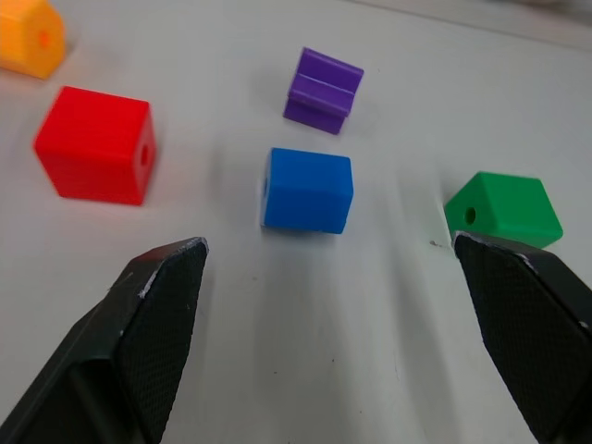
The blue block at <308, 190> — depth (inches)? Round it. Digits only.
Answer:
5
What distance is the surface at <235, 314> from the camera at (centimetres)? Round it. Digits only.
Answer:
12
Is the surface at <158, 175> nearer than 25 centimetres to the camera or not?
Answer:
Yes
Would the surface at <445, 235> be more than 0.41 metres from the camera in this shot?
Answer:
No
